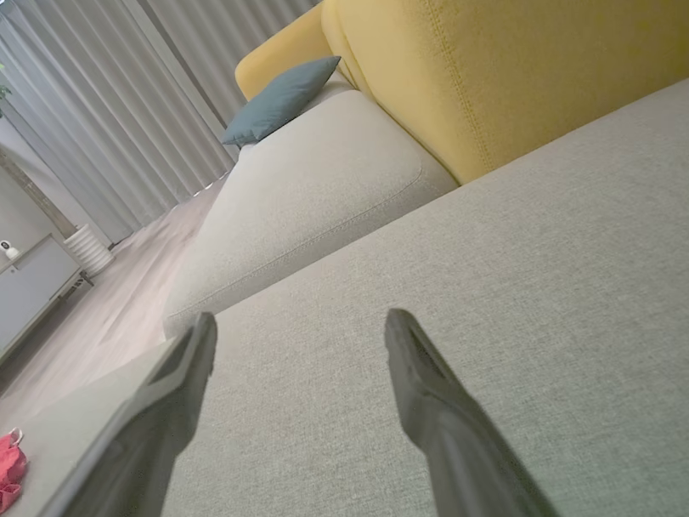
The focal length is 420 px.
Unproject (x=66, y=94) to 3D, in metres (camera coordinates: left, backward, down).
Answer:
(2.381, -3.413, -1.417)

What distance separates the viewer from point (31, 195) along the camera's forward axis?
3.041 m

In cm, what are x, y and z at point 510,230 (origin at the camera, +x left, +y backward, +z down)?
(-12.5, -33.6, -2.0)

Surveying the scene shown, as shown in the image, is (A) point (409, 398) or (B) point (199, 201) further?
(B) point (199, 201)

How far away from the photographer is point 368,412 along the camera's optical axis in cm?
25.0

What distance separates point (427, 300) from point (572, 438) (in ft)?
0.439

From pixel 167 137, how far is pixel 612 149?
3.867m

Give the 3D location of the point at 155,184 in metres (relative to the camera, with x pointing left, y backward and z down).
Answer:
(1.780, -3.811, -0.695)

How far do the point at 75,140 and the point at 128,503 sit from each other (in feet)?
14.437

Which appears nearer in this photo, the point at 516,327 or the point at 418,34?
the point at 516,327

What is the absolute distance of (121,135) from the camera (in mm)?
3604

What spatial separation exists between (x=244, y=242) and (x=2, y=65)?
12.229 ft

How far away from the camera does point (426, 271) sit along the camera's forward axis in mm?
342

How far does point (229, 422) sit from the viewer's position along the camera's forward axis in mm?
301

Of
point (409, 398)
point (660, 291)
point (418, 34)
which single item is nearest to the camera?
point (409, 398)

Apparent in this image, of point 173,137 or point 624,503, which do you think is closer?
point 624,503

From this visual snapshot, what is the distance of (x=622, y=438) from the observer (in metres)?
0.183

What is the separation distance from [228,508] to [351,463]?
0.086 metres

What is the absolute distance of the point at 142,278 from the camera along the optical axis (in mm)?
2396

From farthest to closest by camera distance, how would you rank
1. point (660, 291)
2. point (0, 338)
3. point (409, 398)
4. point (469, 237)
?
1. point (0, 338)
2. point (469, 237)
3. point (660, 291)
4. point (409, 398)

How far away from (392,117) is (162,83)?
3.136 metres

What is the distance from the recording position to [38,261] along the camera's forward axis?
2.630m

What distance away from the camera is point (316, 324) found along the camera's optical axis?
1.157 feet
